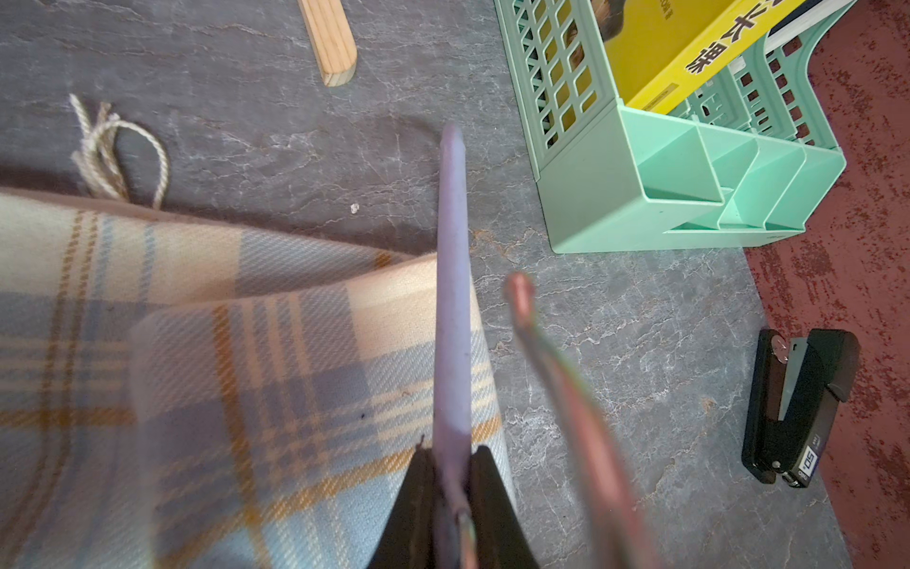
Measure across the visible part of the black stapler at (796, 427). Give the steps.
Physical size ~ 14.1 cm
Endpoints: (788, 484), (812, 329)
Apparent size = sqrt((812 - 788)**2 + (484 - 329)**2) = 157 px
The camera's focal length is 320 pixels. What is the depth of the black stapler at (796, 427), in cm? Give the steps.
Depth = focal length * physical size / apparent size = 320 * 14.1 / 157 = 28.7 cm
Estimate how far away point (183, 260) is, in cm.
16.5
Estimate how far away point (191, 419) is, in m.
0.130
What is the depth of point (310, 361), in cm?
15.3
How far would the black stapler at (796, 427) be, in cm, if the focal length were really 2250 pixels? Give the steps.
Depth = focal length * physical size / apparent size = 2250 * 14.1 / 157 = 202.1 cm
